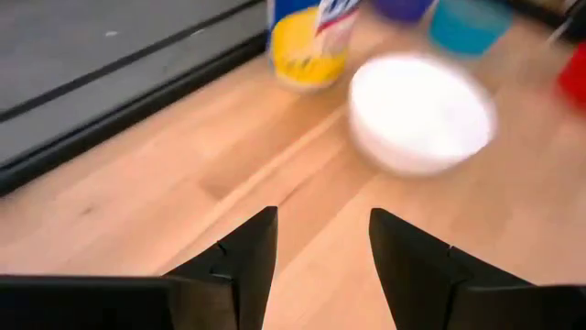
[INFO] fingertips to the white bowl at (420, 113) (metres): 0.293
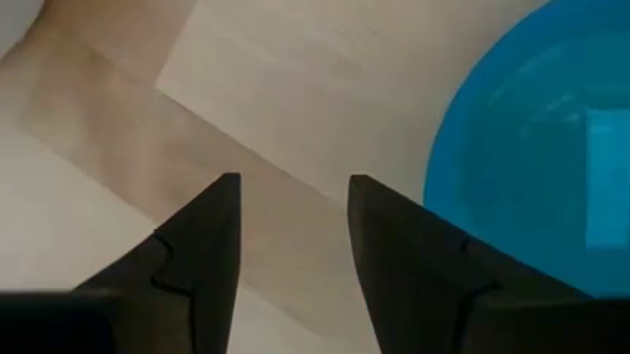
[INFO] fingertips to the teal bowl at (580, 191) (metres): 0.104
